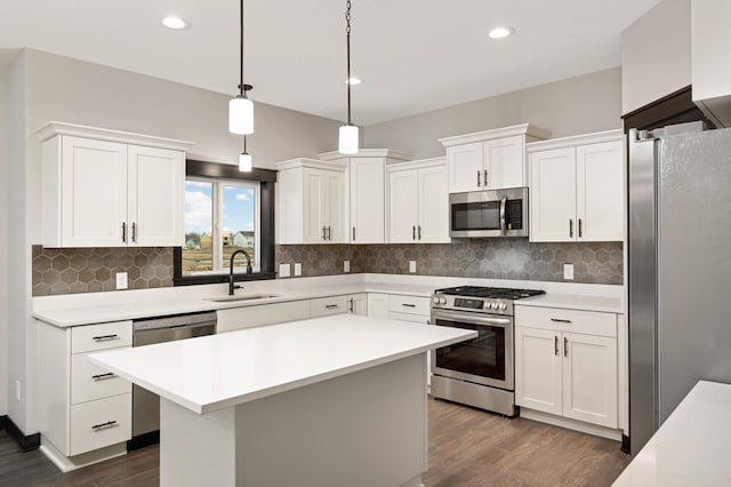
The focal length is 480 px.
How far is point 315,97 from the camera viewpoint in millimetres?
4602

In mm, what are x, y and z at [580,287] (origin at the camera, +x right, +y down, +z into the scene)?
(1788, 365, 4004)

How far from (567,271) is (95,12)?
388cm

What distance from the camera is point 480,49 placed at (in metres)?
3.48

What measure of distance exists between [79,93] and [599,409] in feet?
14.4

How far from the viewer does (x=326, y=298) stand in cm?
443

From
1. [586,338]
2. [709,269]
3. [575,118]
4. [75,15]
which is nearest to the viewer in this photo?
[709,269]

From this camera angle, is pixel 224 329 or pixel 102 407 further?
pixel 224 329

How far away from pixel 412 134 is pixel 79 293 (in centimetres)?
352

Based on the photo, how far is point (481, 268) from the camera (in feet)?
15.4

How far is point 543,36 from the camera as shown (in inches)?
129

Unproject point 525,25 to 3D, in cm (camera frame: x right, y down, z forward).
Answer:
(103, -140, 310)

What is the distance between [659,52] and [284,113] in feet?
10.8

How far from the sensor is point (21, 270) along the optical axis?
3375mm

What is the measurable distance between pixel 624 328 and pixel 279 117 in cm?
359

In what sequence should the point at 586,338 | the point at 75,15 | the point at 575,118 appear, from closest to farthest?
1. the point at 75,15
2. the point at 586,338
3. the point at 575,118

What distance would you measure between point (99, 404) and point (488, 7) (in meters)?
3.42

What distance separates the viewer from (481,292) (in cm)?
423

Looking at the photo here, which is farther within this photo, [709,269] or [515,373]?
[515,373]

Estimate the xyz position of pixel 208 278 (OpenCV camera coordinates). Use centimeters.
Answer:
(-139, 31, 426)

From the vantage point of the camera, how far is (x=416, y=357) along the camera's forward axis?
2629mm

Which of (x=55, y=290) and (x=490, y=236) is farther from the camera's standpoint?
(x=490, y=236)

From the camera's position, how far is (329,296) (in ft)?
14.6
